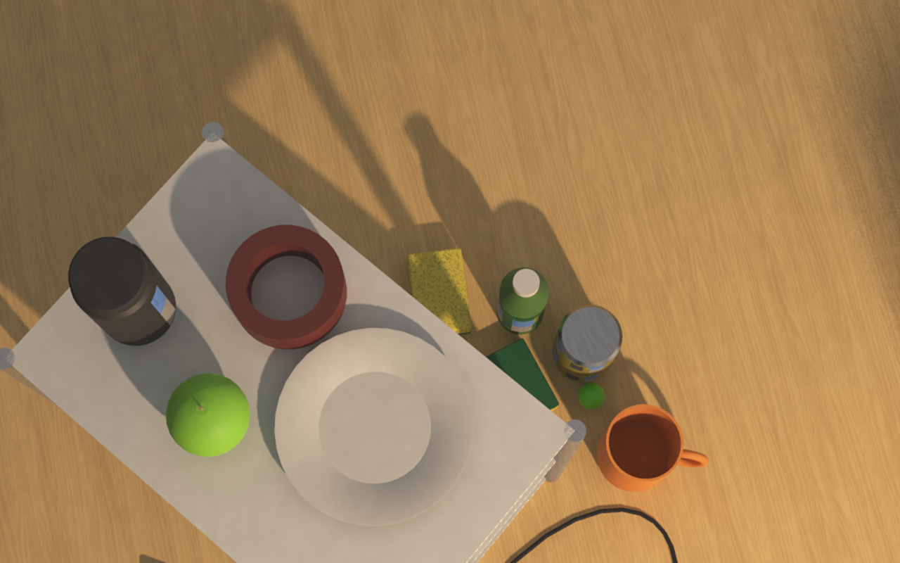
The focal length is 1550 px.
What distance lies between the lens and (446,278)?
1.878 meters

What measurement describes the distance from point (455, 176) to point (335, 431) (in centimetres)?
53.4

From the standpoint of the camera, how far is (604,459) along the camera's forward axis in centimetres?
179.0

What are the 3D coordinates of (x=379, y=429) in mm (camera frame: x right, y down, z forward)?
(-68, 143, 1497)

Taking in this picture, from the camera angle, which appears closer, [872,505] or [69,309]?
[69,309]

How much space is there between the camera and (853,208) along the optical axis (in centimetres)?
193.0

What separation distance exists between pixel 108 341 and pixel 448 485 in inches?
14.25

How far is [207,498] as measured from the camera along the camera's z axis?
4.875ft

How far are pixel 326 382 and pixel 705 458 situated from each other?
50.0 centimetres

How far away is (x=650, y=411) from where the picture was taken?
1.781m

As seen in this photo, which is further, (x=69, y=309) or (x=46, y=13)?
(x=46, y=13)

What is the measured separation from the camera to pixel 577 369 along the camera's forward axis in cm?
179.8

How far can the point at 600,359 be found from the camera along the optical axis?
1774 millimetres

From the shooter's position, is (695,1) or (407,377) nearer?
(407,377)

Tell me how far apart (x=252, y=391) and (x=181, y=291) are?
4.88 inches

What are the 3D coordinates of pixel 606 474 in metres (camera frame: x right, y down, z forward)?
(0.184, 0.227, 1.829)

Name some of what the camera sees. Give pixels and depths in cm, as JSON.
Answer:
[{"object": "bottle", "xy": [522, 300], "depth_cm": 176.7}, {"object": "plate", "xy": [374, 426], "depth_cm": 149.8}]

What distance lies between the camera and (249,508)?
148.4 centimetres
